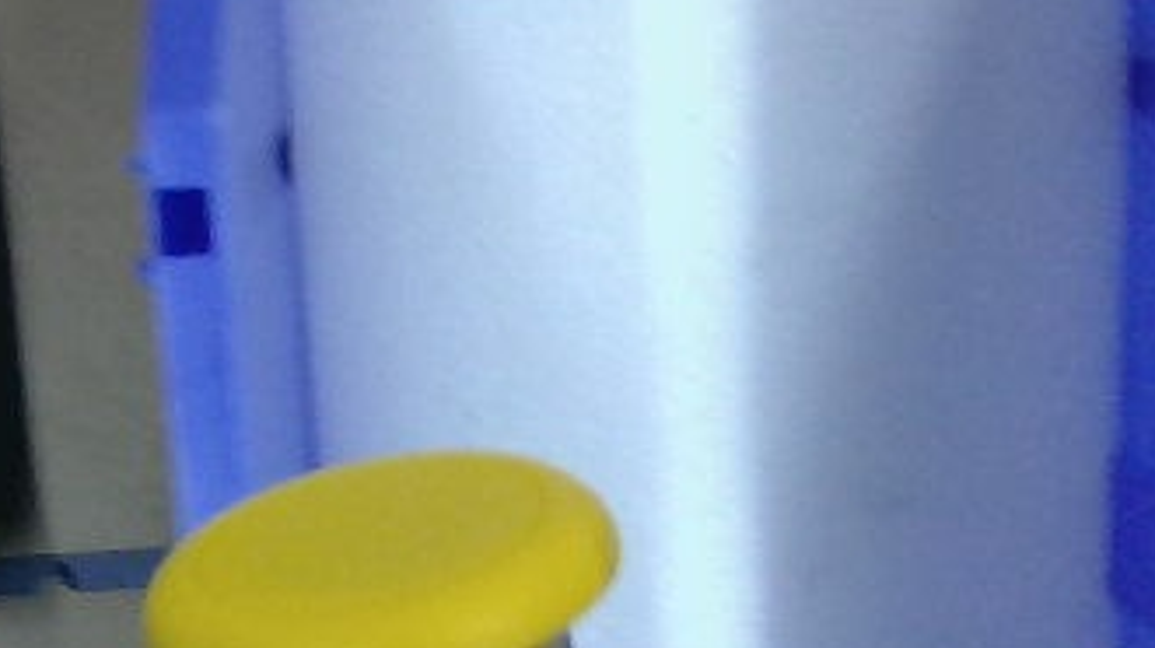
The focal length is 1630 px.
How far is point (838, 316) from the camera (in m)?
0.349
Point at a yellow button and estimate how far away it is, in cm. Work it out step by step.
Pixel: (379, 597)
Edge pixels: (152, 638), (615, 561)
Size in the image = sqrt((615 - 152)^2 + (638 - 561)^2) = 469 px
Actual size ≈ 4.1 cm
Distance from the camera = focal length * actual size / size in the image = 1630 * 4.1 / 469 = 14.2 cm
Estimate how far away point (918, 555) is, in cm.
35.9
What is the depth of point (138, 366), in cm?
38.6
